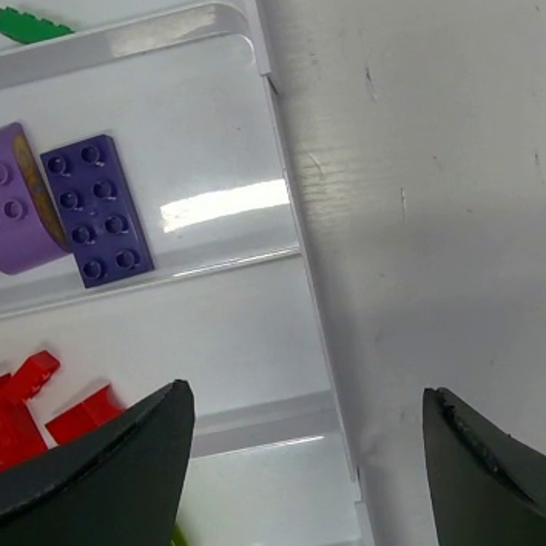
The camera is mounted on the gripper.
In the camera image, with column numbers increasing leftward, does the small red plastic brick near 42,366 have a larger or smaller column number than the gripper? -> larger
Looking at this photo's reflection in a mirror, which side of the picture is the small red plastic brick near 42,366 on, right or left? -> right
